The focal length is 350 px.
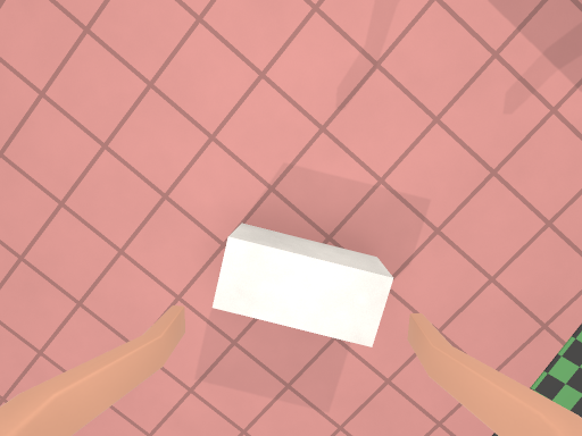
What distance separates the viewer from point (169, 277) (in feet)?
0.892

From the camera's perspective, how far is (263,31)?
24.1 centimetres

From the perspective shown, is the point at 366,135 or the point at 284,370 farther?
the point at 284,370

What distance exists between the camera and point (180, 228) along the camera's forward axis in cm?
26.5

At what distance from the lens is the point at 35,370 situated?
0.289 meters

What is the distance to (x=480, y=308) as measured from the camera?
0.877 ft

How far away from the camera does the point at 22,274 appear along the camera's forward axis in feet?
0.904

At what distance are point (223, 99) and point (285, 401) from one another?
24.2 centimetres

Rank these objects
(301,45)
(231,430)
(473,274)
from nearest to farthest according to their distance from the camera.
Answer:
(301,45)
(473,274)
(231,430)

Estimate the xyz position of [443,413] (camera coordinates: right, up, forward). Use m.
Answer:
(0.124, -0.159, 0.282)

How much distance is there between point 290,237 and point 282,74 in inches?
4.58

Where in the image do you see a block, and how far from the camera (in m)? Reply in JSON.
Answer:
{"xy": [302, 284], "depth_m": 0.218}

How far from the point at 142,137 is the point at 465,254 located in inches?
10.04

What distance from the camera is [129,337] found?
0.922 feet

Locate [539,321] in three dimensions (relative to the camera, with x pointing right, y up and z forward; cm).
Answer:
(19.1, -8.0, 26.7)

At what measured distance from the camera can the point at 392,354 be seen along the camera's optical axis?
0.905 feet

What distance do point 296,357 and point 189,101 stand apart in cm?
21.2
